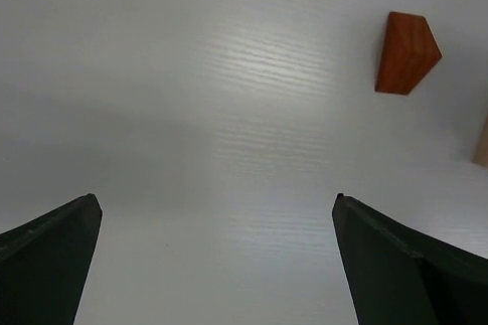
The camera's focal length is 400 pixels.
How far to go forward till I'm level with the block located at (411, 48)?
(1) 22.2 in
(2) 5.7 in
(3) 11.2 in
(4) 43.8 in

(2) 5.7 in

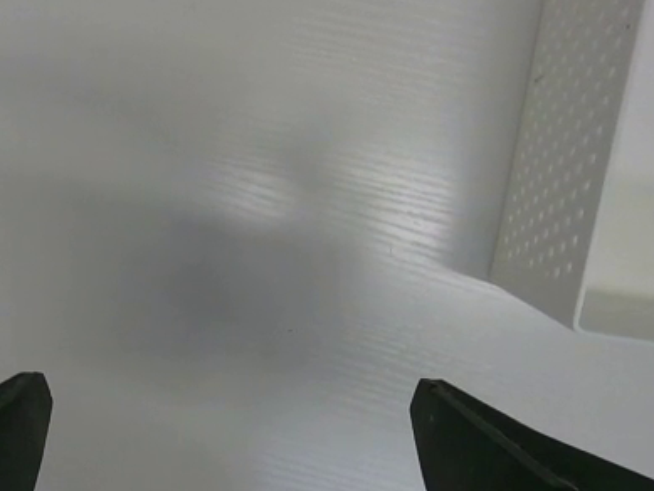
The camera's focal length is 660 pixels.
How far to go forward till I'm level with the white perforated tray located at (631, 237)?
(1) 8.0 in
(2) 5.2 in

(2) 5.2 in

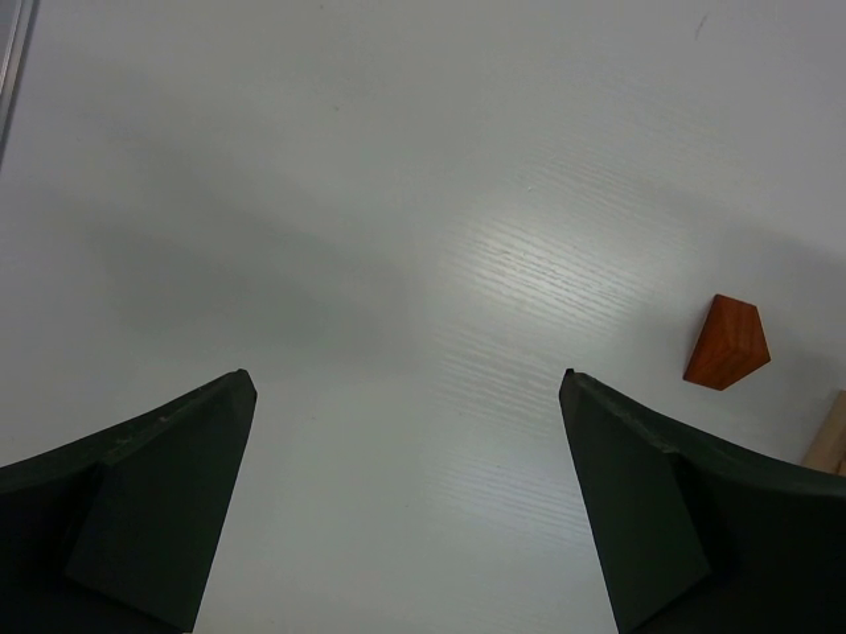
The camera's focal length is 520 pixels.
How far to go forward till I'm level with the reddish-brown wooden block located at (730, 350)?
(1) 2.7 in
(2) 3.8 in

(2) 3.8 in

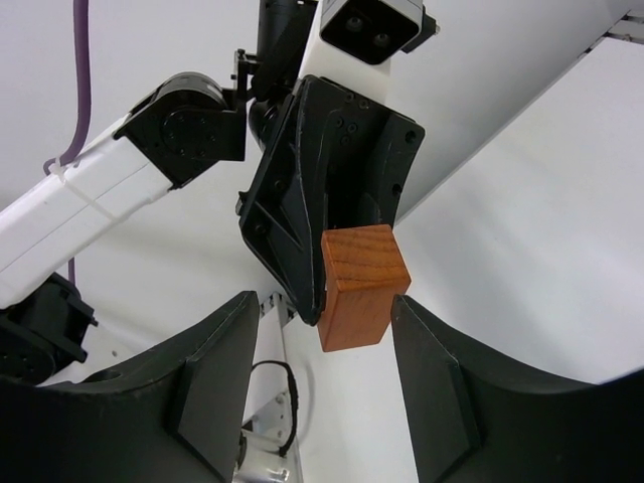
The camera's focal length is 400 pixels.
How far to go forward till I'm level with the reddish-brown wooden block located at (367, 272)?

0.4 in

